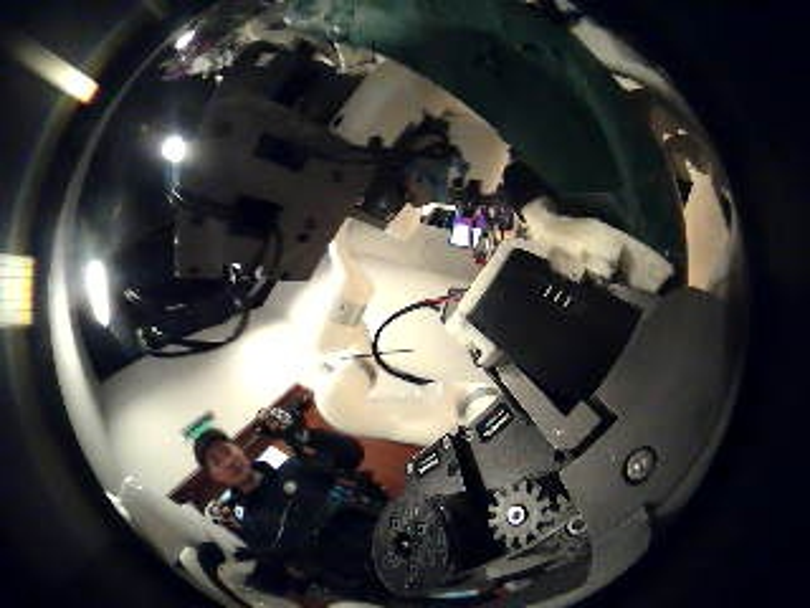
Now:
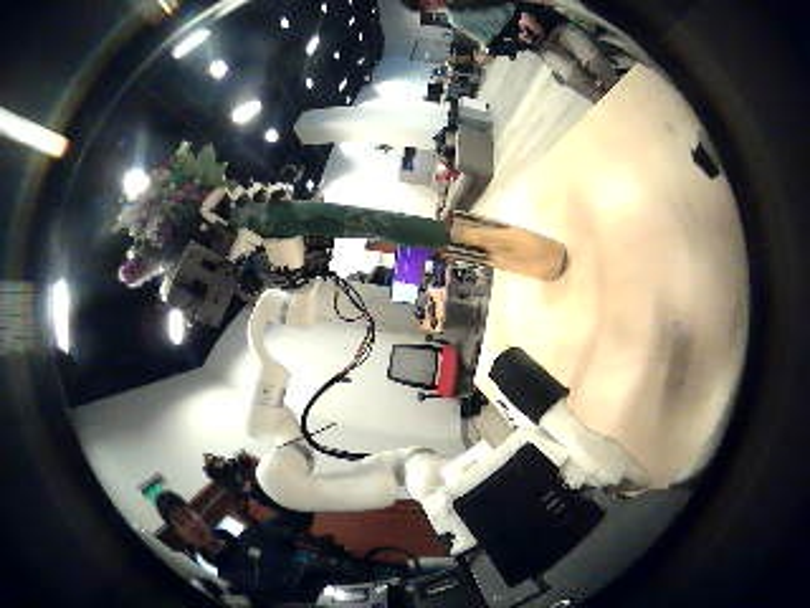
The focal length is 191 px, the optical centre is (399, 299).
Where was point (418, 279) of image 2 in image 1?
[481, 226]
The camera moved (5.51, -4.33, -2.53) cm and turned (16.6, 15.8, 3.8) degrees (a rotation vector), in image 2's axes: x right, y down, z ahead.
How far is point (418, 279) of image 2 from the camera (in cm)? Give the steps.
In image 1: (481, 226)
Lens distortion: too large to triangulate
Depth ≈ 209.8 cm
